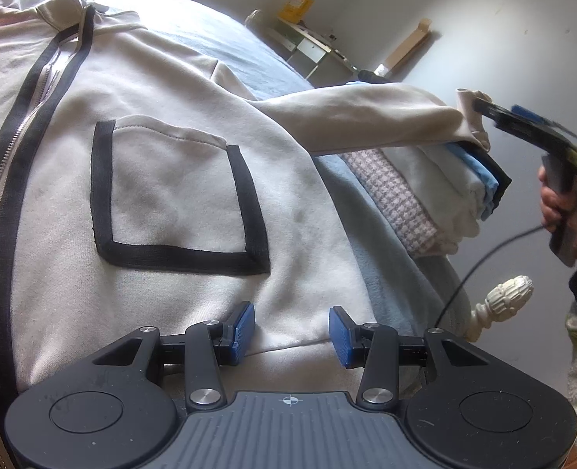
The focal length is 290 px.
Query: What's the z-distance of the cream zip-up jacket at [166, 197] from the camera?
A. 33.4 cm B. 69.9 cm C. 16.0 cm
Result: C
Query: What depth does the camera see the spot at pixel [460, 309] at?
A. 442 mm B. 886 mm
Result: A
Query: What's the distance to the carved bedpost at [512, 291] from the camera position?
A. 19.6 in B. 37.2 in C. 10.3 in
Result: A
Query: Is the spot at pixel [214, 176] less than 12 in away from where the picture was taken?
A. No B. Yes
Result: B
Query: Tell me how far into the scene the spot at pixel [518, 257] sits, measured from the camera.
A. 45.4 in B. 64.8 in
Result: A
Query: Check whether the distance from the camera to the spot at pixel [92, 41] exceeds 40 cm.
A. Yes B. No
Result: B
